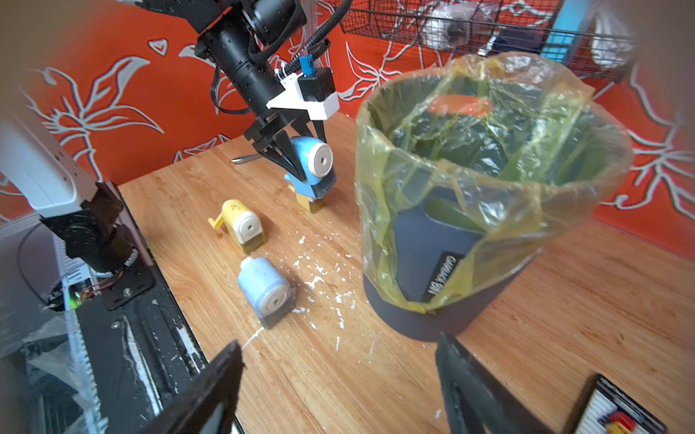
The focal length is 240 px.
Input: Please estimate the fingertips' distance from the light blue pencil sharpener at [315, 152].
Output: Roughly 11.2 in.
